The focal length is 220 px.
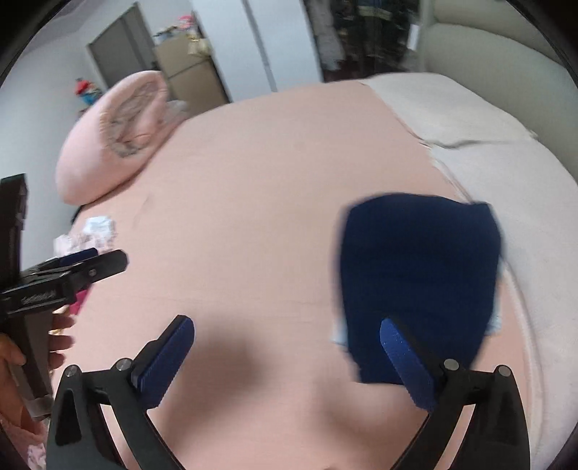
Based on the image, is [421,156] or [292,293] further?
[421,156]

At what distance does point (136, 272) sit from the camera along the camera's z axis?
397mm

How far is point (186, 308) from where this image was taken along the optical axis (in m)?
0.317

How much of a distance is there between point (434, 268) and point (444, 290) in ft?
0.101

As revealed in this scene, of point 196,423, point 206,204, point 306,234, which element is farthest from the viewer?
point 206,204

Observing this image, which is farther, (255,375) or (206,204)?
(206,204)

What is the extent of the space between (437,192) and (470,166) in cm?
11.9

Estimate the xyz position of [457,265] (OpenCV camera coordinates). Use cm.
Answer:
(20.9, 2.2, 21.7)

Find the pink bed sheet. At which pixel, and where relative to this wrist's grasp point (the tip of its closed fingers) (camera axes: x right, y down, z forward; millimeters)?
(253,202), offset (-68, -122, 289)

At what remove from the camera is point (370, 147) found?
1.433ft

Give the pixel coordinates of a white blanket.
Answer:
[506, 187]

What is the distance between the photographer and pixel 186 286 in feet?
1.125

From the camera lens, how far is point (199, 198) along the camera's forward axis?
479mm

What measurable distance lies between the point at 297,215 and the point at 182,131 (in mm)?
885

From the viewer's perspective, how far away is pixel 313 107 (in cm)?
63.7

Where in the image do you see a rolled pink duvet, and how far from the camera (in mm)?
(116, 133), 608 mm

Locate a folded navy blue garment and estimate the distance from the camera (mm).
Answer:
(419, 282), 227 mm

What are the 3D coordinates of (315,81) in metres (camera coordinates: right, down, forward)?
(0.224, -1.351, 1.451)

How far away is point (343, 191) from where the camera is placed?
1.230 feet

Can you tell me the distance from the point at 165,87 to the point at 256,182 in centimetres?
98.9

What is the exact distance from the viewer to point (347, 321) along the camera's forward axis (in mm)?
242
